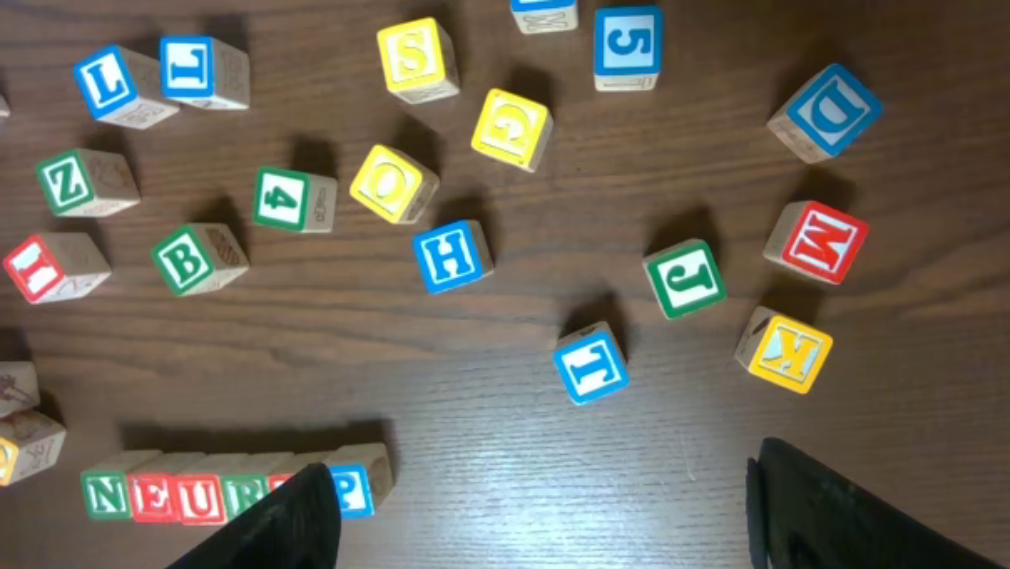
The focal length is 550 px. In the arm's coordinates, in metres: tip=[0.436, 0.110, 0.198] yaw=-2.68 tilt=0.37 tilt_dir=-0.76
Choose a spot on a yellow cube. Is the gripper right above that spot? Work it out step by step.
Yellow cube: pixel (514, 128)
Spot straight below the gripper: (579, 342)
Error right in the picture ≈ -0.032 m
Error up in the picture ≈ 0.103 m
Picture right, in the arm's axes = (cos(yaw), sin(yaw)) = (cos(-2.68), sin(-2.68)) = (-0.895, -0.445)
Picture up, in the arm's axes = (-sin(yaw), cos(yaw)) = (0.445, -0.895)
Move = error right · picture right + error up · picture up = -0.032 · (-0.895, -0.445) + 0.103 · (0.445, -0.895) = (0.074, -0.078) m
Target = tip + move = (0.436, 0.110) + (0.074, -0.078) = (0.510, 0.032) m
Distance to move = √(0.074² + (-0.078)²) = 0.108 m
Lined up (within 0.02 m)? 0.108 ≥ 0.02, so no
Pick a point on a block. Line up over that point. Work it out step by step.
Block: pixel (117, 76)
Spot straight below the gripper: (579, 342)
Error right in the picture ≈ -0.244 m
Error up in the picture ≈ 0.136 m
Picture right, in the arm's axes = (cos(yaw), sin(yaw)) = (cos(-2.68), sin(-2.68)) = (-0.895, -0.445)
Picture up, in the arm's axes = (-sin(yaw), cos(yaw)) = (0.445, -0.895)
Move = error right · picture right + error up · picture up = -0.244 · (-0.895, -0.445) + 0.136 · (0.445, -0.895) = (0.279, -0.013) m
Target = tip + move = (0.436, 0.110) + (0.279, -0.013) = (0.715, 0.097) m
Distance to move = √(0.279² + (-0.013)²) = 0.279 m
Lined up already (within 0.02 m)? 0.279 ≥ 0.02, so no
